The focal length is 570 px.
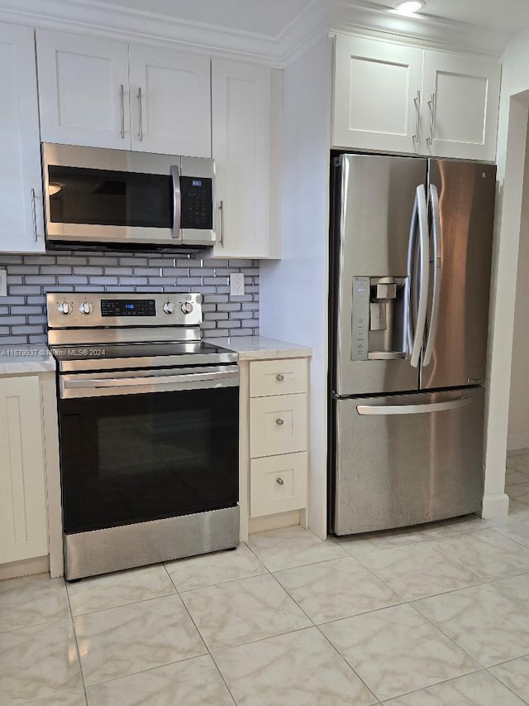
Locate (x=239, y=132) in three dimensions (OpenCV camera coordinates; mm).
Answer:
(-121, -1060, 2721)

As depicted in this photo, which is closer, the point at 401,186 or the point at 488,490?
the point at 401,186

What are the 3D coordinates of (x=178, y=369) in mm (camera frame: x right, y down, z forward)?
(-351, 68, 2324)

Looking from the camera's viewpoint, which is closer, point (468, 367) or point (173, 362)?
point (173, 362)

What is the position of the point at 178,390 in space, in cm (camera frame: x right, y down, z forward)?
(-35, 15, 234)

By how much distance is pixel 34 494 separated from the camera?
2.20 metres

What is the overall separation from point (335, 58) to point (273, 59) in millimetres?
457

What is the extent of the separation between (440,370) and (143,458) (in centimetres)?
140

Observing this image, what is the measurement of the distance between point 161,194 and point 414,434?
160cm

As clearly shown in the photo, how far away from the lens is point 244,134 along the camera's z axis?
2734 mm

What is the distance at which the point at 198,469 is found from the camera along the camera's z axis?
2.42 m

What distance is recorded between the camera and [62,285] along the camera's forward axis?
2691 millimetres

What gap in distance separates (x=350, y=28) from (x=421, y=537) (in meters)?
2.27

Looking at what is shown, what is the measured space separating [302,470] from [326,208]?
1.21 m

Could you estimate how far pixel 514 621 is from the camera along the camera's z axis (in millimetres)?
1993

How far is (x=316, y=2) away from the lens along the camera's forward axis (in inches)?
90.5

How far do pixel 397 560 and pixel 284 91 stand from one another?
224 cm

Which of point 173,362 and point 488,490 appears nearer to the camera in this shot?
point 173,362

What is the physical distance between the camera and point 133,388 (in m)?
2.24

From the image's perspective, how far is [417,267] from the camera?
8.18 ft

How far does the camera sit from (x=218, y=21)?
2.48 m
